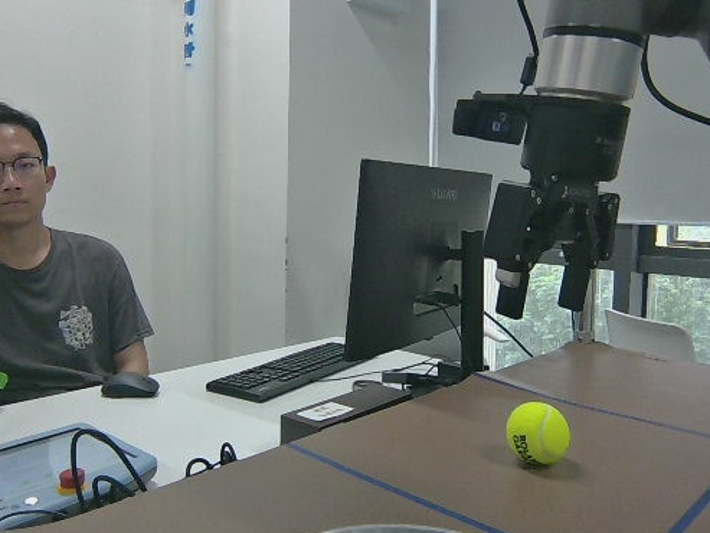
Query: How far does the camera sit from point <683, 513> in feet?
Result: 2.1 feet.
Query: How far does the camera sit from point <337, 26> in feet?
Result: 8.2 feet.
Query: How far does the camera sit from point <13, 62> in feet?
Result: 7.2 feet.
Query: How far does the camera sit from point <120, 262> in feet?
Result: 5.3 feet.
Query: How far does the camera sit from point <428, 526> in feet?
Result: 2.0 feet.
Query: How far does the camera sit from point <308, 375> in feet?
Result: 4.5 feet.
